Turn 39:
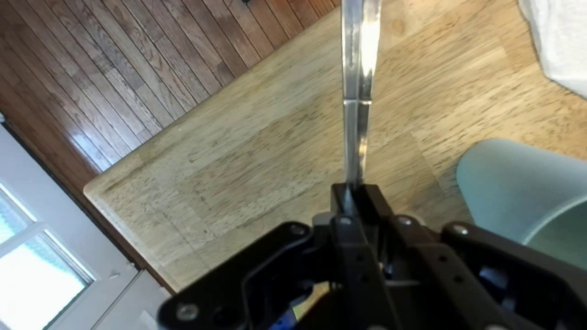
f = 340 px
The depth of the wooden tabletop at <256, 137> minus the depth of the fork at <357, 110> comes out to fourteen centimetres.
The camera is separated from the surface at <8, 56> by one hundred twenty-four centimetres.
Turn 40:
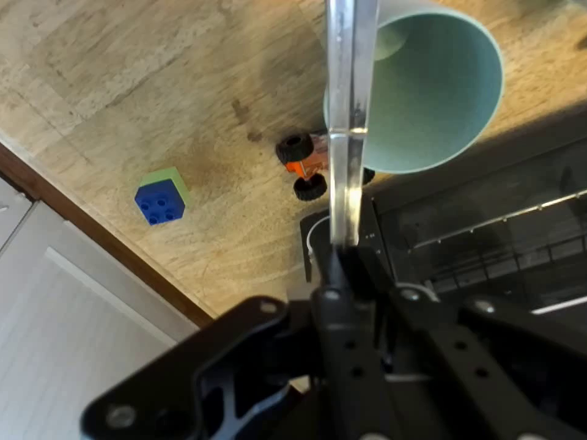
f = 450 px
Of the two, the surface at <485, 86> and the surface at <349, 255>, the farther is the surface at <485, 86>.
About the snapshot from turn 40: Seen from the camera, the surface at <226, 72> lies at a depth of thirty-six centimetres.
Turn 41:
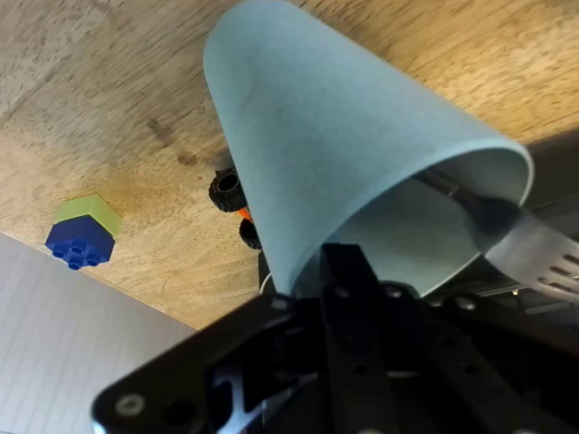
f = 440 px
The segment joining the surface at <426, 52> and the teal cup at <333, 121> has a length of thirteen centimetres.
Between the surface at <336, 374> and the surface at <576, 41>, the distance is twenty-three centimetres.
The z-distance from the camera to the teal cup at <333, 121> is thirteen centimetres.
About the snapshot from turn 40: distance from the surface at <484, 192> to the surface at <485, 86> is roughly fourteen centimetres
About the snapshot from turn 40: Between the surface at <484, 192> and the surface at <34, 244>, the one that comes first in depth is the surface at <484, 192>.
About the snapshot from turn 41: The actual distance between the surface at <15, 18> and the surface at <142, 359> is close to one hundred seventy-seven centimetres.
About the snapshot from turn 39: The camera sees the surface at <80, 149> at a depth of one hundred thirty-seven centimetres.
